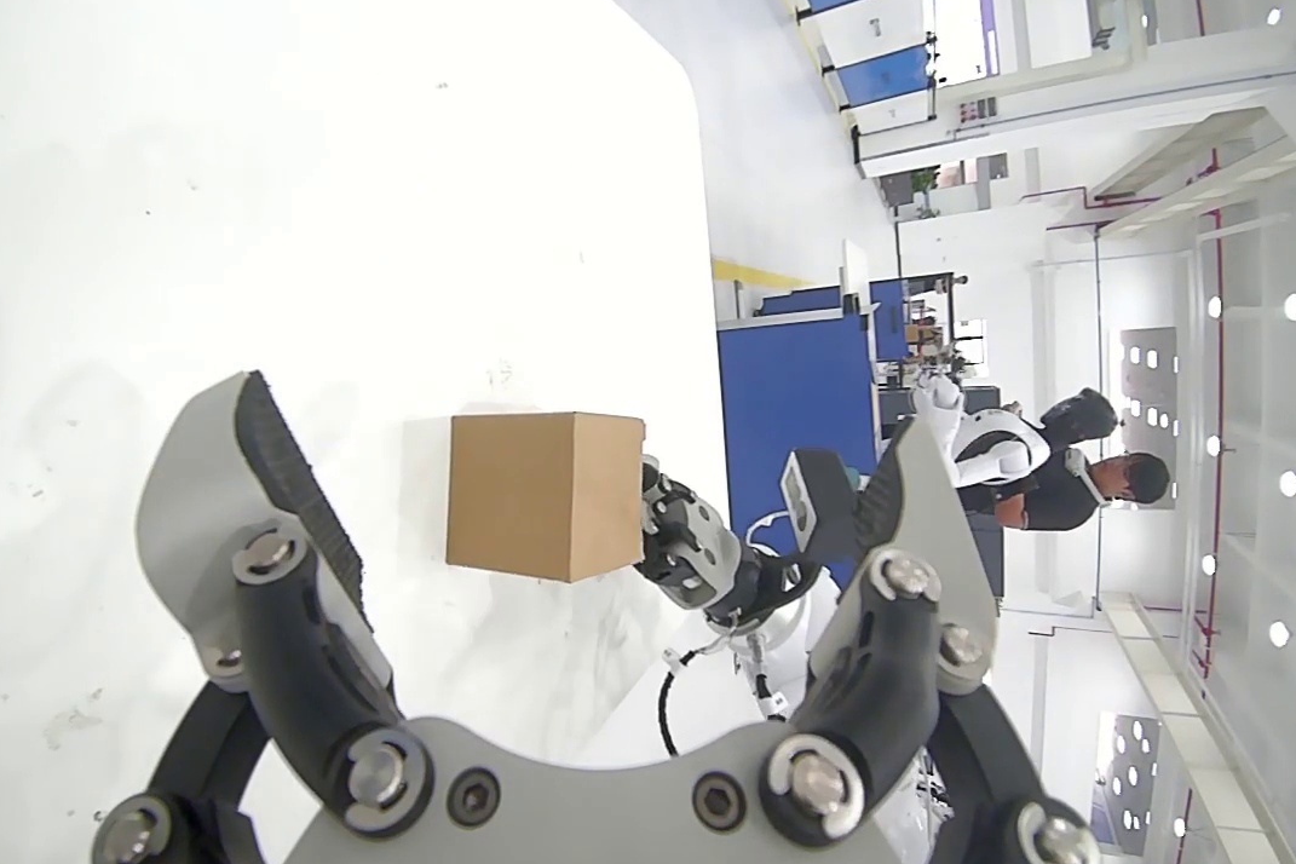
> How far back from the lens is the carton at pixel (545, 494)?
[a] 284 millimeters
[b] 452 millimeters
a
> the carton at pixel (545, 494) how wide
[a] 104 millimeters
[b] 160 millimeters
a
